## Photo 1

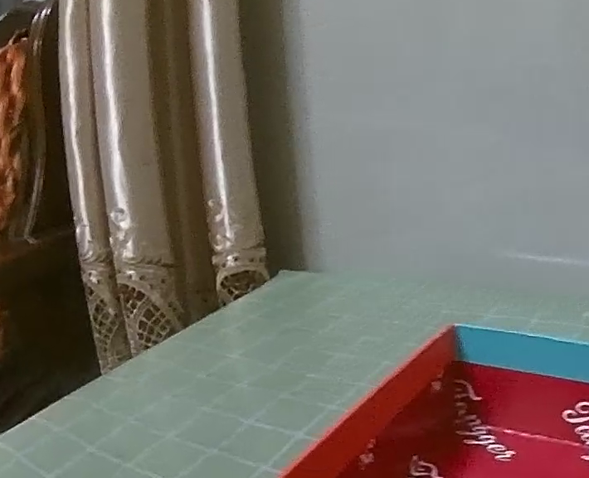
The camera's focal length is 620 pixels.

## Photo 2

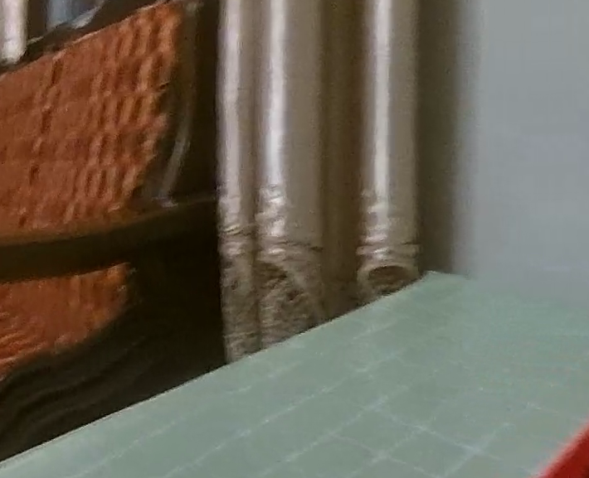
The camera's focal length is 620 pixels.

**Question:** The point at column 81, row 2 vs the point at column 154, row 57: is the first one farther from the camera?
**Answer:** yes

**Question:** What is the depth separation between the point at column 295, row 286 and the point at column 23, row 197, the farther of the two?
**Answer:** About 49.6 cm.

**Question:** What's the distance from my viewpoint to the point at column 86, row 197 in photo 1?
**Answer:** 64.5 cm or so.

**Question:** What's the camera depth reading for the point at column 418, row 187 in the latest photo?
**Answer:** It's roughly 69.7 cm from the lens.

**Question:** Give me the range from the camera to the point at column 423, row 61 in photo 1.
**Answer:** The camera is 57.0 cm from the point at column 423, row 61 in photo 1.

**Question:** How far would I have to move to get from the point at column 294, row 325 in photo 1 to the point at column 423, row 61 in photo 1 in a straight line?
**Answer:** Looks like 27.8 cm.

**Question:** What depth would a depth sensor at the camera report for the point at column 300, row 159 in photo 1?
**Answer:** About 68.5 cm.

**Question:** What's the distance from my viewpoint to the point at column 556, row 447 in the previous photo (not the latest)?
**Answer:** About 27.4 cm from the camera.

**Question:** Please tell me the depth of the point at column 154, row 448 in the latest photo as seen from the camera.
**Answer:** About 32.8 cm.

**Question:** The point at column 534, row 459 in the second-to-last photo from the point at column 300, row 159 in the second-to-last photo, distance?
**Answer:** Just about 47.3 cm.

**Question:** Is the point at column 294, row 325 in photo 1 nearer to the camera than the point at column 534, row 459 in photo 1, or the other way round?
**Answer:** Looks like the point at column 534, row 459 in photo 1.

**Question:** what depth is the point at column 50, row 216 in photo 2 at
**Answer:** About 99.7 cm from the camera.

